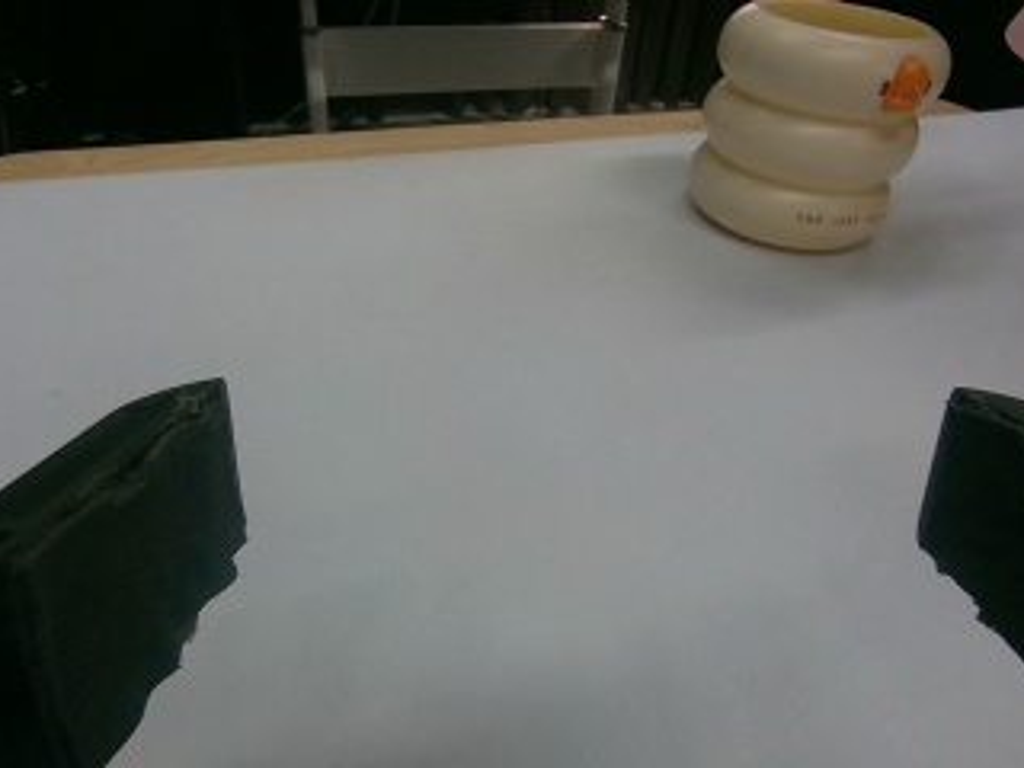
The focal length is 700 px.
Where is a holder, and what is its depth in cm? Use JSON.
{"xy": [814, 129], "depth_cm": 30.7}
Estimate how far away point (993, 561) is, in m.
0.08
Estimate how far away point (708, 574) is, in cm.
19.1
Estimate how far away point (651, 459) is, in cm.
22.4
